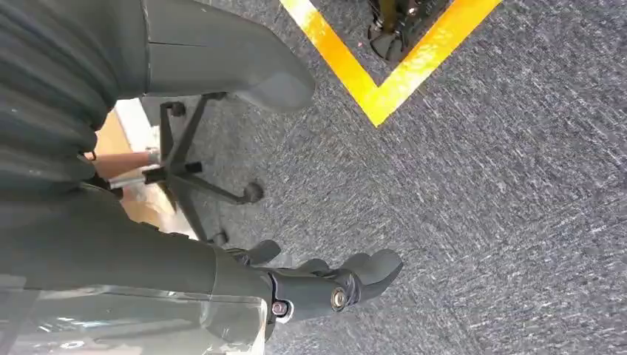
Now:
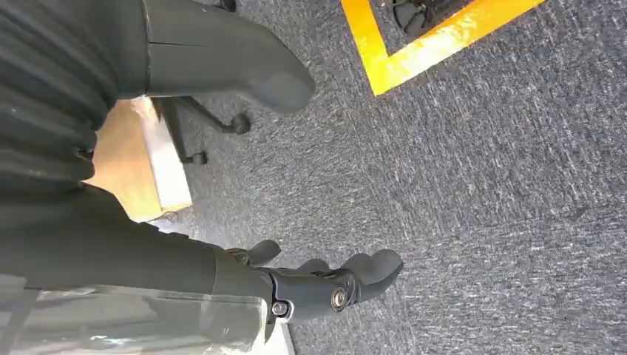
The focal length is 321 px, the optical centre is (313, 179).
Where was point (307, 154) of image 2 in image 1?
[325, 203]
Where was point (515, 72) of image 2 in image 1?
[505, 63]
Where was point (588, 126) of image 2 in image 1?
[599, 89]
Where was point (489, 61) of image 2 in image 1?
[476, 61]
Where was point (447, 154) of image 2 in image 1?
[465, 160]
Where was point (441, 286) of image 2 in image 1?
[506, 303]
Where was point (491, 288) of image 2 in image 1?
[564, 289]
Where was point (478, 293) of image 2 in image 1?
[551, 299]
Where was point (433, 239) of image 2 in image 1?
[480, 252]
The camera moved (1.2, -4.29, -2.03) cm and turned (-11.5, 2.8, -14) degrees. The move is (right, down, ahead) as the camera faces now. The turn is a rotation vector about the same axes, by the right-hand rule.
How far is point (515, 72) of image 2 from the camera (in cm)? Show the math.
Match in image 1: (505, 63)
Lens distortion: small
With the camera's turn undone = (505, 63) rotated by (11.5, -2.8, 14) degrees = (530, 42)
Disparity in y = 42 - 72 = -30 px
Pixels from centre = 42 - 179 = -137 px
Depth = (focal length · move down - pixels from centre · move ahead) / disparity = (321 · (-4.29) - (-137) · (-2.03)) / (-30) = (-1377.09 - 278.11) / (-30) = -1655.2 / (-30) = 55.2 cm
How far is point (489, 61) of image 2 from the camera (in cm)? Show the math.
Match in image 1: (476, 61)
Lens distortion: small
With the camera's turn undone = (476, 61) rotated by (11.5, -2.8, 14) degrees = (503, 32)
Disparity in y = 32 - 61 = -29 px
Pixels from centre = 32 - 179 = -147 px
Depth = (focal length · move down - pixels from centre · move ahead) / disparity = (321 · (-4.29) - (-147) · (-2.03)) / (-29) = (-1377.09 - 298.41) / (-29) = -1675.5 / (-29) = 57.8 cm
